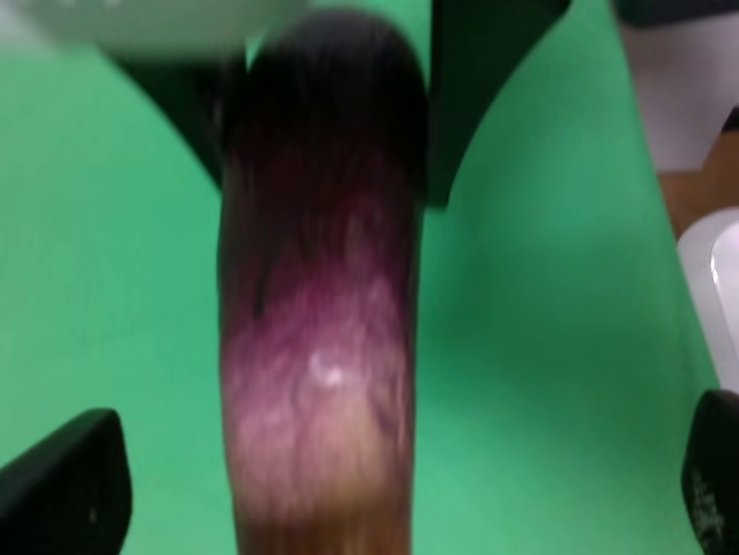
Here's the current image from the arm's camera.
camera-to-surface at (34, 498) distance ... 0.089 meters
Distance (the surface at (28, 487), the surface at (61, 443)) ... 0.011 meters
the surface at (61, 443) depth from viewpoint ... 0.102 meters
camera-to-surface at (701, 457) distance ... 0.123 meters
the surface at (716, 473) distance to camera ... 0.118 meters
